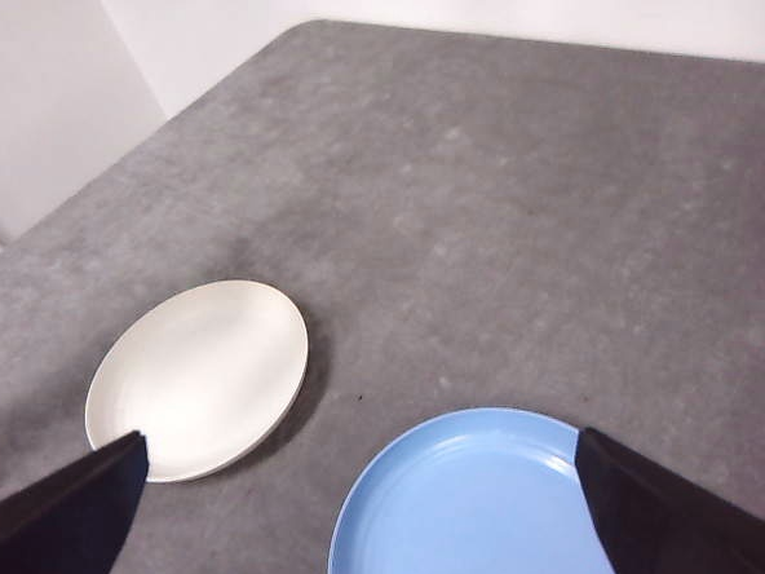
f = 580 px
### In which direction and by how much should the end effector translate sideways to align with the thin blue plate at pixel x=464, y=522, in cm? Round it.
7cm right or so.

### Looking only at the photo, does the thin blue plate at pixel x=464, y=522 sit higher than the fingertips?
No.

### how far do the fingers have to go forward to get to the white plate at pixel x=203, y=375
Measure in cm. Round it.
Roughly 36cm ahead of the tips.

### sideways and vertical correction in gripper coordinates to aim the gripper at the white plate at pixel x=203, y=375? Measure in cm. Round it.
The gripper should go 14cm left and 17cm down.

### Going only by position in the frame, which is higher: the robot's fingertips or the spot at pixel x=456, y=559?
In the frame, the robot's fingertips appear higher than the spot at pixel x=456, y=559.

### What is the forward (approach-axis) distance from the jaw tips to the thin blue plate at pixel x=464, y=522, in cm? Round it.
The thin blue plate at pixel x=464, y=522: 20cm.

